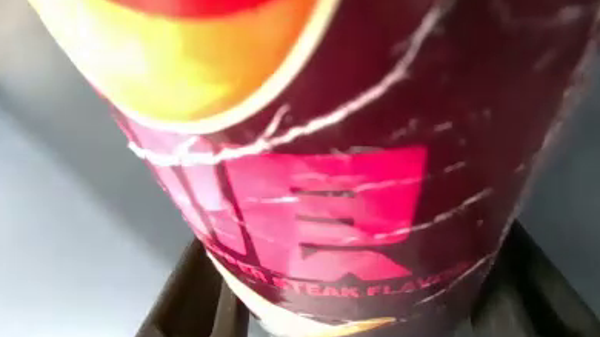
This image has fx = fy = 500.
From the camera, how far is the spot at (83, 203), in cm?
Roughly 25.7 centimetres.
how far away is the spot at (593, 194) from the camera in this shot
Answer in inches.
Roughly 8.3 inches.
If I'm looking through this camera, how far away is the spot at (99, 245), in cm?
Roughly 24.2 centimetres.
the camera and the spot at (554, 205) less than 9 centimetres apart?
Nope.
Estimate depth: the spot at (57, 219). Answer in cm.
Roughly 25.5 centimetres.
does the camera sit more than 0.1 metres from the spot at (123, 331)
Yep.
